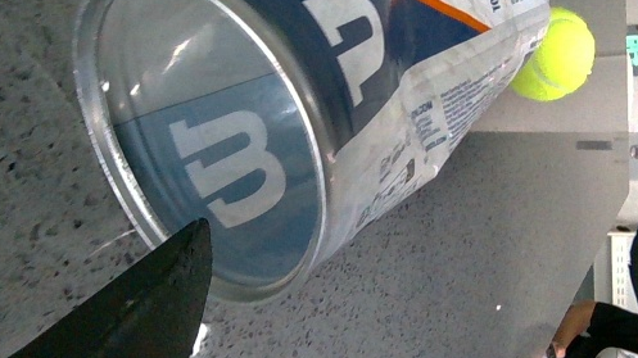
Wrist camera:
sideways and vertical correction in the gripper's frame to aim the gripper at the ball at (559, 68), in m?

The sideways and vertical offset from the gripper's axis to the ball at (559, 68) is 0.121 m right and 0.066 m down.

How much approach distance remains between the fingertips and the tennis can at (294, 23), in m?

Roughly 0.017 m.

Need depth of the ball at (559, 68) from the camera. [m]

Roughly 0.348 m.

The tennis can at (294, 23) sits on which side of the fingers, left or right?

left

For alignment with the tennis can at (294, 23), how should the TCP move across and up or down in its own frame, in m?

The gripper should go 0.023 m left and 0.039 m up.

